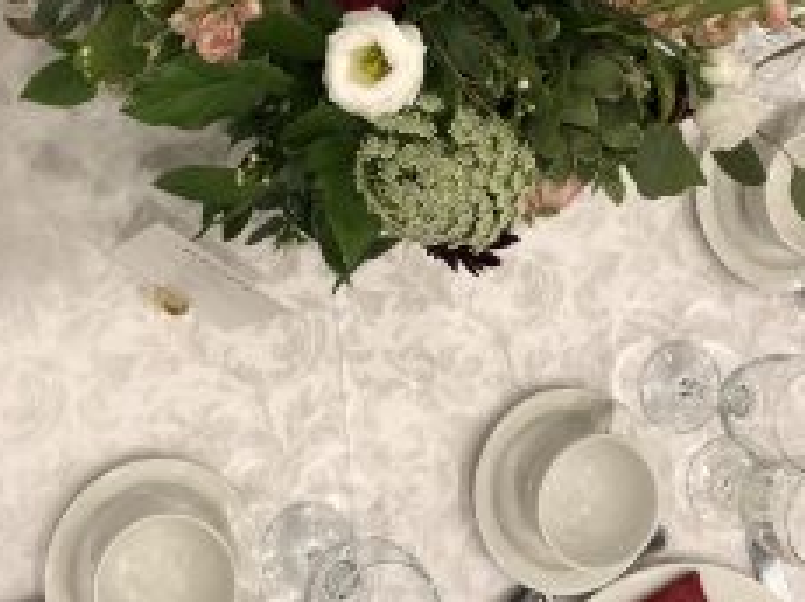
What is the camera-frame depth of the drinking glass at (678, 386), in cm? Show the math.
Edges: (678, 338), (678, 433)
True span across the view ≈ 9.9 cm
Span in pixels = 433 − 338 = 95 px
Focal length ≈ 1610 px
Distance = focal length × true span ÷ span in pixels = 1610 × 9.9 ÷ 95 = 167.8 cm
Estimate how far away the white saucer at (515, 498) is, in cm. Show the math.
Edges: (549, 384), (549, 594)
True span across the view ≈ 20.8 cm
Span in pixels = 594 − 384 = 210 px
Distance = focal length × true span ÷ span in pixels = 1610 × 20.8 ÷ 210 = 159.5 cm
